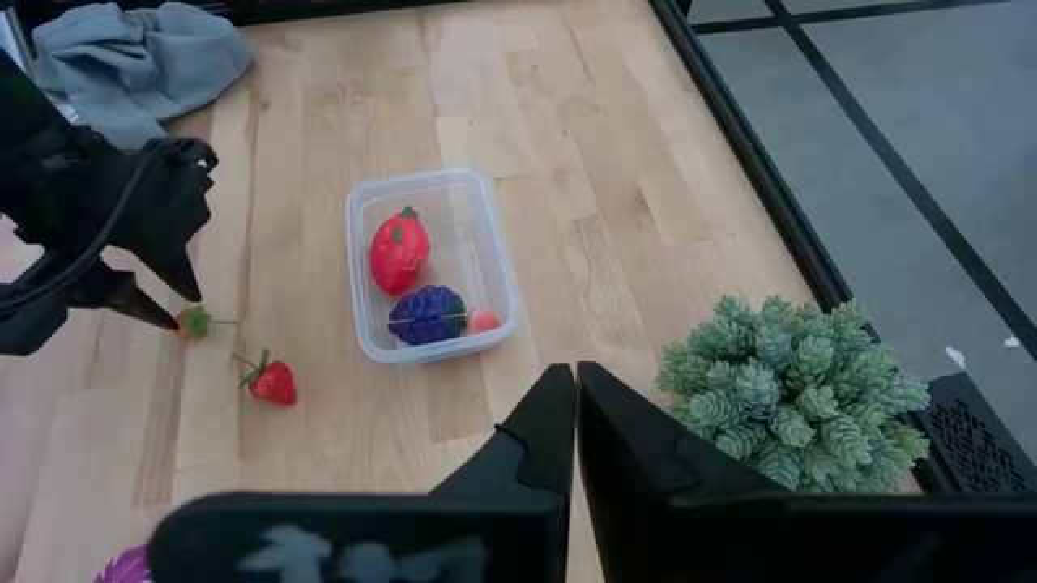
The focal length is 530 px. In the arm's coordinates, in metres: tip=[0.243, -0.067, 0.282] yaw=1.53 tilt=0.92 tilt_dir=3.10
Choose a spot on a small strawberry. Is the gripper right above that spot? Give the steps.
Small strawberry: at (268, 379)
Where the gripper would land: (534, 548)
Offset right in the picture ≈ -0.198 m
Offset up in the picture ≈ 0.109 m
Picture right, in the arm's axes = (cos(yaw), sin(yaw)) = (cos(1.53), sin(1.53)) = (0.041, 0.999)
Picture up, in the arm's axes = (-sin(yaw), cos(yaw)) = (-0.999, 0.041)
Move = offset right × picture right + offset up × picture up = -0.198 × (0.041, 0.999) + 0.109 × (-0.999, 0.041) = (-0.117, -0.193) m
New position = tip + move = (0.243, -0.067) + (-0.117, -0.193) = (0.126, -0.260) m
Distance to move = √((-0.117)² + (-0.193)²) = 0.226 m
Lined up (within 0.02 m)? 0.226 ≥ 0.02, so no
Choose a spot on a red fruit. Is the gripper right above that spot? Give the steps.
Red fruit: at (401, 245)
Where the gripper would land: (534, 548)
Offset right in the picture ≈ -0.108 m
Offset up in the picture ≈ 0.218 m
Picture right, in the arm's axes = (cos(yaw), sin(yaw)) = (cos(1.53), sin(1.53)) = (0.041, 0.999)
Picture up, in the arm's axes = (-sin(yaw), cos(yaw)) = (-0.999, 0.041)
Move = offset right × picture right + offset up × picture up = -0.108 × (0.041, 0.999) + 0.218 × (-0.999, 0.041) = (-0.222, -0.099) m
New position = tip + move = (0.243, -0.067) + (-0.222, -0.099) = (0.021, -0.166) m
Distance to move = √((-0.222)² + (-0.099)²) = 0.243 m
Lined up (within 0.02 m)? 0.243 ≥ 0.02, so no
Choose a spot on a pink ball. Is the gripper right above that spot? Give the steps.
Pink ball: at (127, 559)
Where the gripper would land: (534, 548)
Offset right in the picture ≈ -0.252 m
Offset up in the picture ≈ -0.012 m
Picture right, in the arm's axes = (cos(yaw), sin(yaw)) = (cos(1.53), sin(1.53)) = (0.041, 0.999)
Picture up, in the arm's axes = (-sin(yaw), cos(yaw)) = (-0.999, 0.041)
Move = offset right × picture right + offset up × picture up = -0.252 × (0.041, 0.999) + (-0.012) × (-0.999, 0.041) = (0.002, -0.252) m
New position = tip + move = (0.243, -0.067) + (0.002, -0.252) = (0.245, -0.319) m
Distance to move = √(0.002² + (-0.252)²) = 0.252 m
Lined up (within 0.02 m)? 0.252 ≥ 0.02, so no
